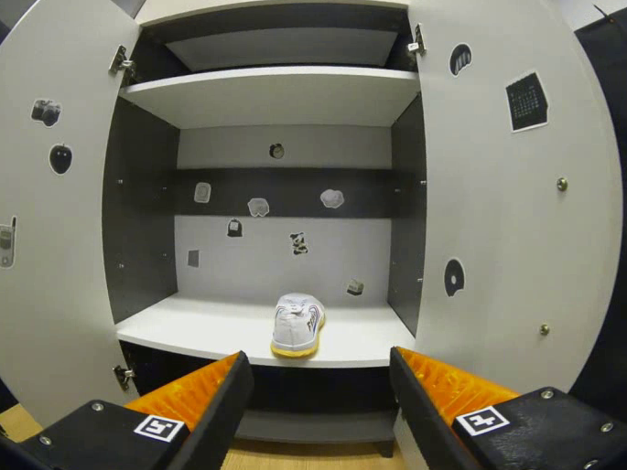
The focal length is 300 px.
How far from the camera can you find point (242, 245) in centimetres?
64.8

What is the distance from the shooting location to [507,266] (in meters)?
0.179

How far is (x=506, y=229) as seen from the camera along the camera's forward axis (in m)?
0.182

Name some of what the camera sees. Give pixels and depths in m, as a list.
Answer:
- shelved shoe [297, 325]: 0.387 m
- shelf [185, 327]: 0.452 m

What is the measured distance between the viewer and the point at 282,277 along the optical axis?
658mm

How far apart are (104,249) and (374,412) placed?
586mm

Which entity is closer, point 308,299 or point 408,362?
point 408,362

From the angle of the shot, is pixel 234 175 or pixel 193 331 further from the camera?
pixel 234 175

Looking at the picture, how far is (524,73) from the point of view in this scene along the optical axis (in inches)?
5.16

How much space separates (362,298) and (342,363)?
0.297 m

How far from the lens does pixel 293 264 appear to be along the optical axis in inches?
25.75

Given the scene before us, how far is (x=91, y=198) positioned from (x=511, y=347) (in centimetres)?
52.1

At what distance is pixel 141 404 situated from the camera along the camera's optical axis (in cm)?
8.4

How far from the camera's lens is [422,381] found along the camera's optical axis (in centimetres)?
11.0

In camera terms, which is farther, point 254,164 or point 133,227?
point 254,164

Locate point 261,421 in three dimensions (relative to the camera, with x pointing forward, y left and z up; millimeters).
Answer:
(437, 97, -401)

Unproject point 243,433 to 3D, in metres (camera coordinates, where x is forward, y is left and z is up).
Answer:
(0.397, 0.125, -0.408)

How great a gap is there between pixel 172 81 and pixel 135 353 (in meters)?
0.543
